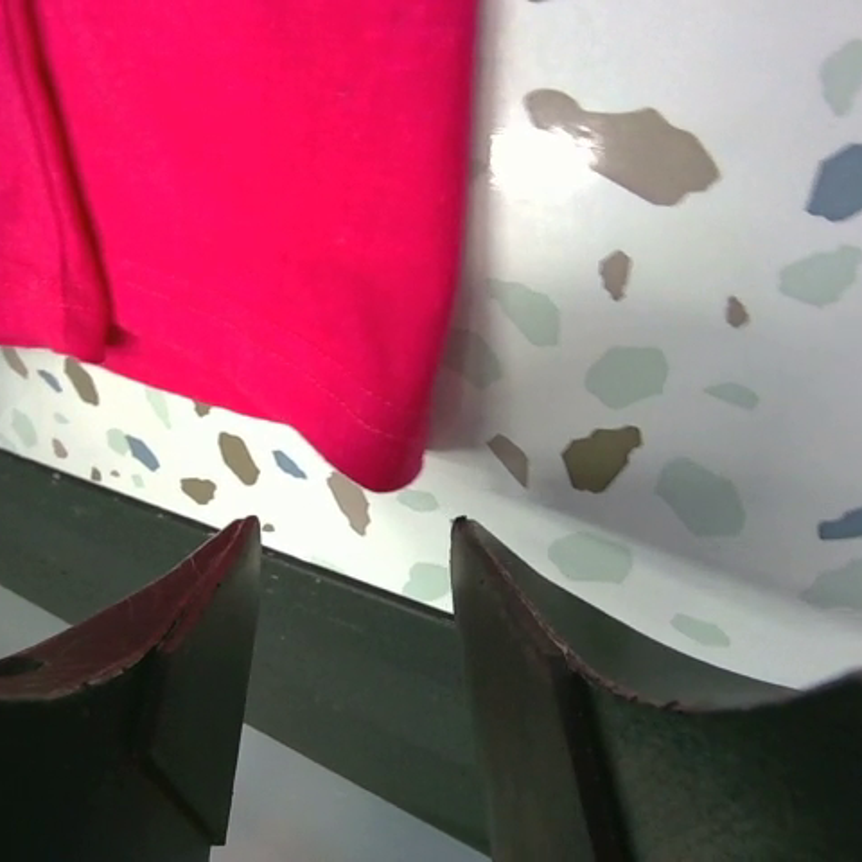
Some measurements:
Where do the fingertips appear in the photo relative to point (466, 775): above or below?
above
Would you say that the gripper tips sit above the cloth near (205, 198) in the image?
no
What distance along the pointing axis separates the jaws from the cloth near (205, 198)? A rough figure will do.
6 cm
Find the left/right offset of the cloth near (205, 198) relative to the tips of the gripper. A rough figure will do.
3 cm left
